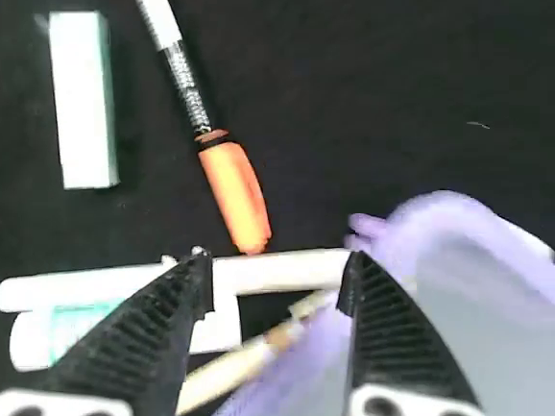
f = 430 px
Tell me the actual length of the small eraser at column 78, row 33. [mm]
67 millimetres

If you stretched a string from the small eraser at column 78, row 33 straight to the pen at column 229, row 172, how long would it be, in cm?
7.8 centimetres

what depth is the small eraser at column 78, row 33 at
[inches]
6.5 inches

